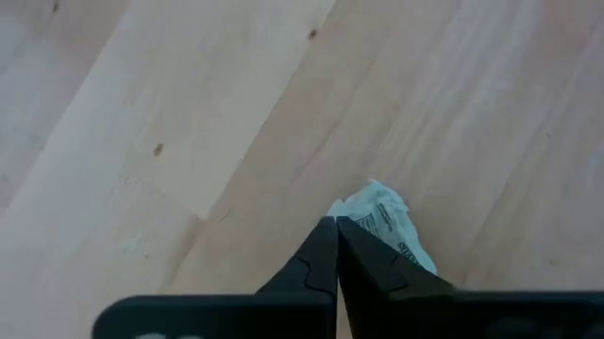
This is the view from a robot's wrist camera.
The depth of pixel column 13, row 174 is 15 centimeters.
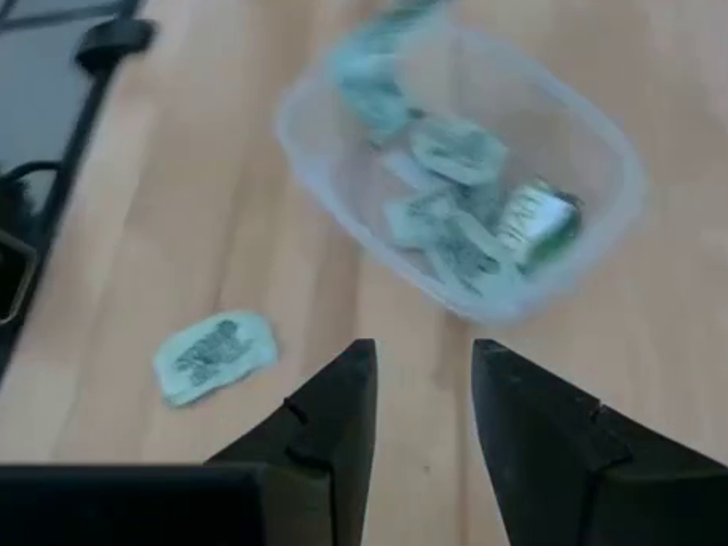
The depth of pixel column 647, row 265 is 21 centimeters.
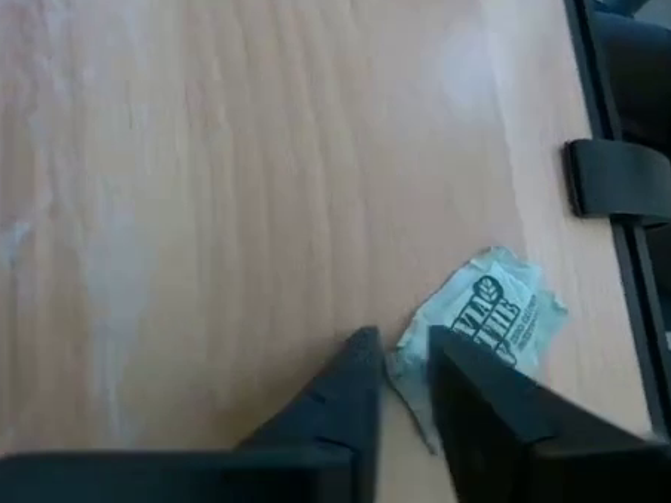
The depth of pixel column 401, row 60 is 11 centimeters.
